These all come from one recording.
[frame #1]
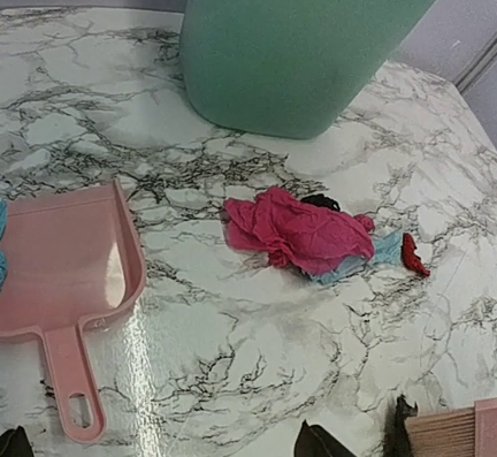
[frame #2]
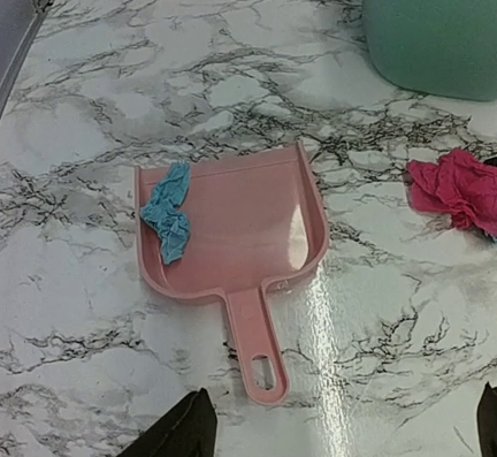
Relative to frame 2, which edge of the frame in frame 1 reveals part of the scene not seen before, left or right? Right.
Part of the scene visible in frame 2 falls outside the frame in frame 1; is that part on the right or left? Left.
